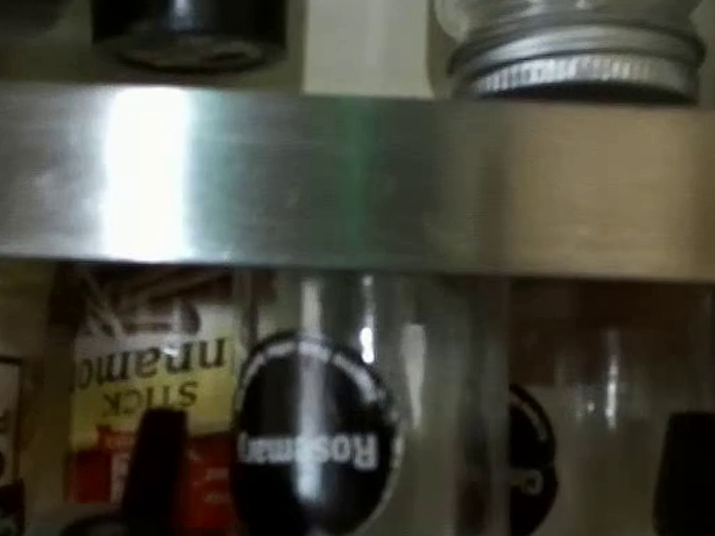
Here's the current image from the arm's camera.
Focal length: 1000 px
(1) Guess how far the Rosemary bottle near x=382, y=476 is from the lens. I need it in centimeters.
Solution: 14.0 cm
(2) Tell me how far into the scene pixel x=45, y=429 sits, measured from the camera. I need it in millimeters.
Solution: 159 mm
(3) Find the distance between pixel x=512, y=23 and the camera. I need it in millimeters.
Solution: 173 mm
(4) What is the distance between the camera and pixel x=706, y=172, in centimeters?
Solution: 14.6 cm
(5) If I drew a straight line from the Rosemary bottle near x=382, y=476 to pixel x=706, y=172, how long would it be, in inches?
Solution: 2.4 in
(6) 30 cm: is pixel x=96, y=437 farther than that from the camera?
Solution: no
